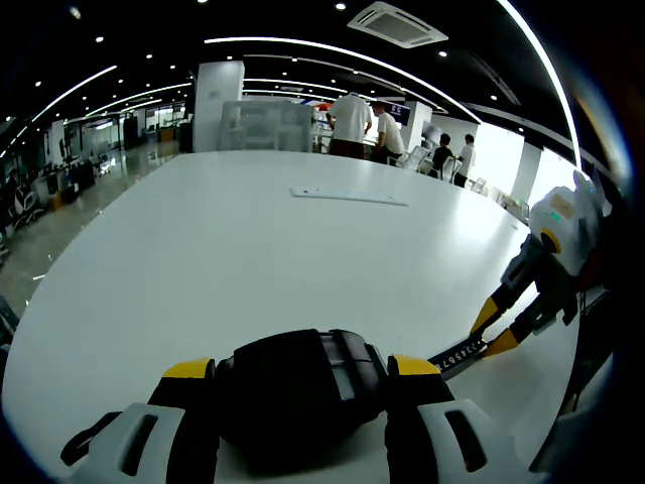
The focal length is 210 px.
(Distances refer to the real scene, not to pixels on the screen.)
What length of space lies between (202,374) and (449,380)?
0.634 feet

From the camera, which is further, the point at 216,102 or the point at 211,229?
the point at 216,102

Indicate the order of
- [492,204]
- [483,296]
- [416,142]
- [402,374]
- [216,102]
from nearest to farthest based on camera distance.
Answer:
1. [402,374]
2. [483,296]
3. [492,204]
4. [216,102]
5. [416,142]

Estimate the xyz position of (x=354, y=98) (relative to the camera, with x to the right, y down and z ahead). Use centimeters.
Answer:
(56.6, -208.6, 222.1)

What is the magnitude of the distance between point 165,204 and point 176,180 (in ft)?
0.527

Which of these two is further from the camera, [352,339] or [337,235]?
[337,235]

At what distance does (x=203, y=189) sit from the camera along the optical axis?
41.0 centimetres

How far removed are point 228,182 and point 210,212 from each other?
0.174 m

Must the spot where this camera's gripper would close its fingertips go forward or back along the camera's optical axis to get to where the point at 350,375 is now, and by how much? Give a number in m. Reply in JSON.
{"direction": "back", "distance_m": 0.047}

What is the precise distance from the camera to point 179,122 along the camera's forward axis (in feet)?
12.762

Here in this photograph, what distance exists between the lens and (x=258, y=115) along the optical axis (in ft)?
2.900

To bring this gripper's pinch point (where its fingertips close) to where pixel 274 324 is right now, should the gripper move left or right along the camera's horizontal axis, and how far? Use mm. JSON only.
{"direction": "left", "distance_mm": 35}

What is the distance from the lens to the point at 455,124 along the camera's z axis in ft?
14.237

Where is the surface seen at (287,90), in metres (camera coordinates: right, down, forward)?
(-0.711, -5.003, 4.998)

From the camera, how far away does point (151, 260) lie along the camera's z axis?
209mm

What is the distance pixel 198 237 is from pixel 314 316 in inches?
7.51

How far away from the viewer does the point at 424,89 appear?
3682mm

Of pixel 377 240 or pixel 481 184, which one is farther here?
pixel 481 184

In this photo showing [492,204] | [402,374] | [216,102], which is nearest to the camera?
[402,374]

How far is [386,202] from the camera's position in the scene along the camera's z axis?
48.6 cm

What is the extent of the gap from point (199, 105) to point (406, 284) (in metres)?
5.225

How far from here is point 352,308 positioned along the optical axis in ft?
0.666

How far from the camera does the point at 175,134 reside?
392.6 cm

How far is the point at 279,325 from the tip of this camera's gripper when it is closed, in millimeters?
67

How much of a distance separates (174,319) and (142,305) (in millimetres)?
45

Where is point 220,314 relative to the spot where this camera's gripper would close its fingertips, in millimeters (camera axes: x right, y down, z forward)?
(-84, -8, 58)

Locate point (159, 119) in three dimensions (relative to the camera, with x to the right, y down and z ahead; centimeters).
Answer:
(-400.3, -361.8, 370.7)
